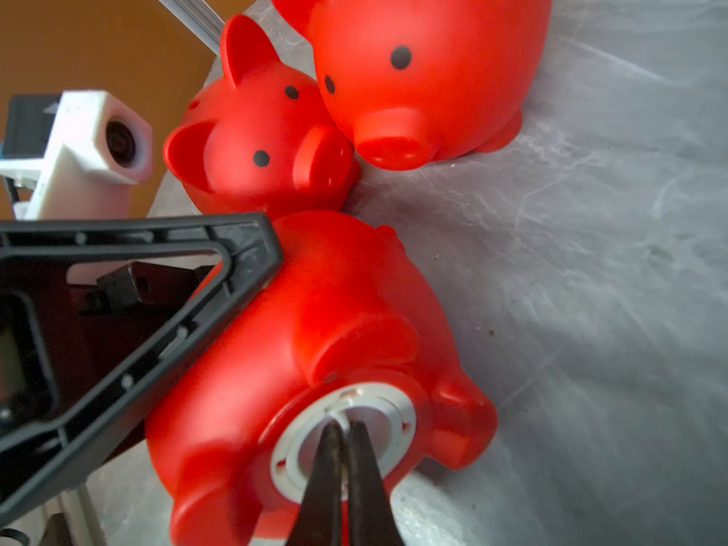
straight-line distance the surface at <515, 512> to the surface at <321, 399>: 3.6 inches.
straight-line distance the surface at <396, 113> to the surface at <627, 309>: 4.3 inches.
straight-line distance the surface at <494, 163> to the surface at <368, 521>: 6.3 inches.
larger camera distance the surface at <368, 521> or the surface at <627, 309>: The surface at <627, 309>.
far object the surface at <315, 48> vs the surface at <321, 399>: The surface at <315, 48>.
nearest pick (the surface at <494, 163>, the surface at <396, 113>): The surface at <396, 113>.
